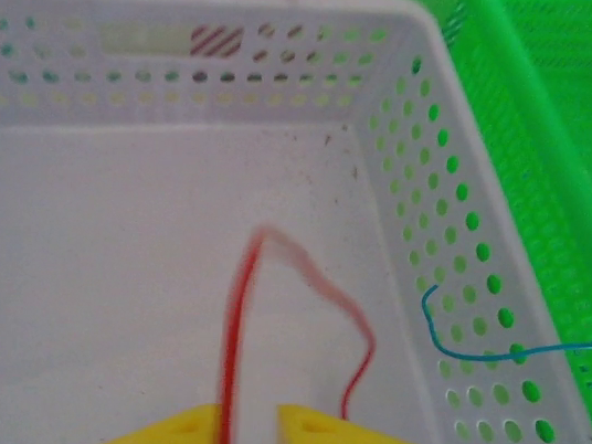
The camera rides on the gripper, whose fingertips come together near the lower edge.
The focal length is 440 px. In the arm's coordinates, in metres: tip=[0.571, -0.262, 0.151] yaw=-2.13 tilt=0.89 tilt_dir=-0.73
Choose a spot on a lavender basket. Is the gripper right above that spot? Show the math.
Lavender basket: pixel (176, 73)
Going straight down, the gripper lands at: (195, 441)
Gap right in the image ≈ -0.022 m
Gap up in the image ≈ 0.175 m
Image right, in the arm's axes = (cos(yaw), sin(yaw)) = (cos(-2.13), sin(-2.13)) = (-0.531, -0.848)
Image up, in the arm's axes = (-sin(yaw), cos(yaw)) = (0.848, -0.531)
Move = gap right × image right + gap up × image up = -0.022 × (-0.531, -0.848) + 0.175 × (0.848, -0.531) = (0.160, -0.074) m
Target = tip + move = (0.571, -0.262) + (0.160, -0.074) = (0.731, -0.336) m
Length of the move = √(0.160² + (-0.074)²) = 0.176 m
Lined up (within 0.02 m)? 0.176 ≥ 0.02, so no
